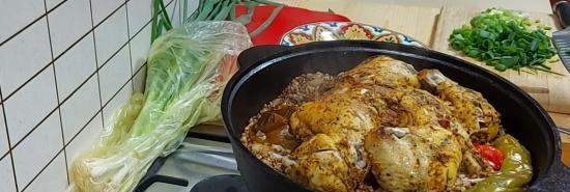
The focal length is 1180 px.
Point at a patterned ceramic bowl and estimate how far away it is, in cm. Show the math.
Pixel: (343, 33)
Opposite edges: (285, 33), (425, 46)
Span in the image = √((425 − 285)² + (46 − 33)²) = 141 px
Actual span ≈ 23.0 cm
Depth = focal length × actual span / span in the image = 1180 × 23.0 / 141 = 192.5 cm
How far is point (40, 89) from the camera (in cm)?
143.9
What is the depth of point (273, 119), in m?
1.48
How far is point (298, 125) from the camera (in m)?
1.43
